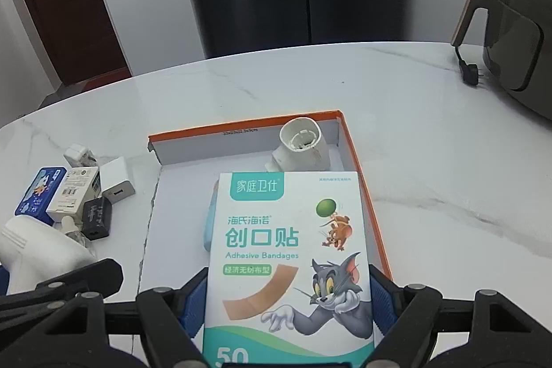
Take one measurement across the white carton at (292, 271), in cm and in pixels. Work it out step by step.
Actual size ≈ 6.2 cm
Edge pixels: (209, 271), (368, 271)
Apparent size = 368 − 209 = 159 px
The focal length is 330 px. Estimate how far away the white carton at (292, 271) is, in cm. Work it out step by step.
Distance = focal length × actual size / apparent size = 330 × 6.2 / 159 = 12.9 cm
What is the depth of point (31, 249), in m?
0.128
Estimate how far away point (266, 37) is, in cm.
129.8
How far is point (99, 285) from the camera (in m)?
0.142
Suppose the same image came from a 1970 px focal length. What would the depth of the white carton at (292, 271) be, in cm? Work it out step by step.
Distance = focal length × actual size / apparent size = 1970 × 6.2 / 159 = 76.8 cm
